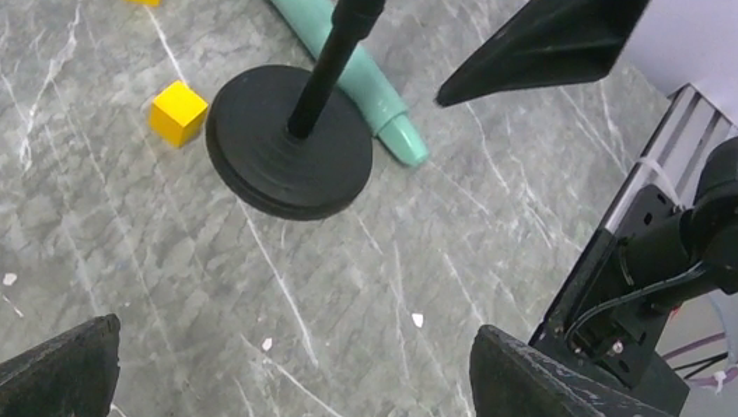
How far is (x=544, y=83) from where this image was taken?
30.0 centimetres

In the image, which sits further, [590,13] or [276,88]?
[276,88]

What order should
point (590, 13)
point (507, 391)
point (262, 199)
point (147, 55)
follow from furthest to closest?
point (147, 55)
point (262, 199)
point (590, 13)
point (507, 391)

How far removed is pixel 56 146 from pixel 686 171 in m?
0.564

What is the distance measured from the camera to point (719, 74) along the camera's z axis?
679mm

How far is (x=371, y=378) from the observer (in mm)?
365

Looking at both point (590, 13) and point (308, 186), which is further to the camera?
point (308, 186)

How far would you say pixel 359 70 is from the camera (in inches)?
17.35

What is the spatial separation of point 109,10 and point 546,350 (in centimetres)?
38.3

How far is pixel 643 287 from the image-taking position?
47.0cm

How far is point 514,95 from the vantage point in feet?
1.820

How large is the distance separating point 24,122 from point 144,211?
8.6cm

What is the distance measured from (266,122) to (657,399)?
1.145ft

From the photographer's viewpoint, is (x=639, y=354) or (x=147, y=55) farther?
(x=639, y=354)

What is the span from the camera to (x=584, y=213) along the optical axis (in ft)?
1.723

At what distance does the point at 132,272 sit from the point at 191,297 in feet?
0.117

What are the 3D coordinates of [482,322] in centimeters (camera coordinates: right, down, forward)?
(7.8, 8.0, 42.3)

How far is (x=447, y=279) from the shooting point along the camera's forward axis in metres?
0.427

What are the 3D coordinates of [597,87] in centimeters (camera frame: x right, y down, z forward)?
(22.0, -11.6, 62.1)

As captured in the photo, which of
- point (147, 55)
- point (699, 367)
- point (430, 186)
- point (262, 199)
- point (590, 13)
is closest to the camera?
point (590, 13)

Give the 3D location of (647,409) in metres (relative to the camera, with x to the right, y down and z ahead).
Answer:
(0.044, 0.032, 0.096)

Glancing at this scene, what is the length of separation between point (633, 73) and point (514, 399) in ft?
2.045

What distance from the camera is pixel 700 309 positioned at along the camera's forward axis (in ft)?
1.739
